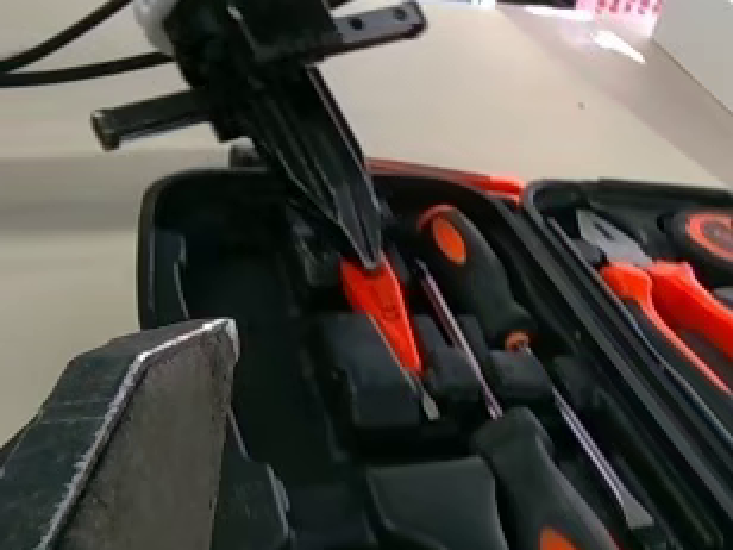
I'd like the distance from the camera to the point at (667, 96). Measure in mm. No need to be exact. Approximately 648 millimetres.
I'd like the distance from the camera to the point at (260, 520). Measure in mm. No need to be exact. Approximately 222 millimetres.
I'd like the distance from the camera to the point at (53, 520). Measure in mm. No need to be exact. Approximately 62 millimetres.
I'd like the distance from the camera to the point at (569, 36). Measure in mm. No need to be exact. Approximately 748 millimetres.
